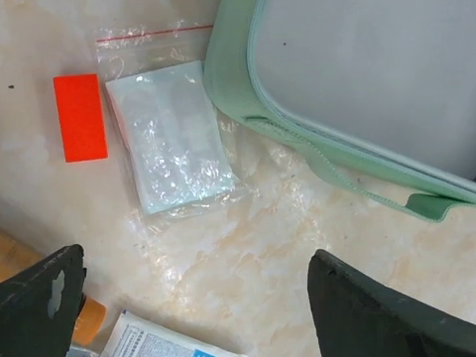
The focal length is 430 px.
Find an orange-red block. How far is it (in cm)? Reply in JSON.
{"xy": [77, 86], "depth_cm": 25.0}
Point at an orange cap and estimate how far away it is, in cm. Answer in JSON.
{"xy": [92, 313], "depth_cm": 27.1}
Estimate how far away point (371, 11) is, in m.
0.298
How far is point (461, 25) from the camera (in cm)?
31.6
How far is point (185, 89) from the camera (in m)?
0.283
